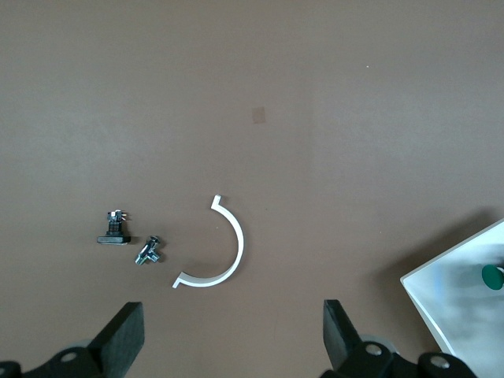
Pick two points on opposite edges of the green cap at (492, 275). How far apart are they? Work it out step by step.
Actual size ≈ 3.9 cm
Endpoints: (492, 264), (492, 289)
Size in the image = 289 − 264 = 25 px
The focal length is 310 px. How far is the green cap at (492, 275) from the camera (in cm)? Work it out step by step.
Distance = focal length × actual size / size in the image = 310 × 3.9 / 25 = 48.4 cm
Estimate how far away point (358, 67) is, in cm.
54.9
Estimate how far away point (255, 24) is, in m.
0.552
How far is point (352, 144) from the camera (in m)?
0.560
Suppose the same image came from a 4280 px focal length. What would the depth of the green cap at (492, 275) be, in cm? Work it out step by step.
Distance = focal length × actual size / size in the image = 4280 × 3.9 / 25 = 667.7 cm
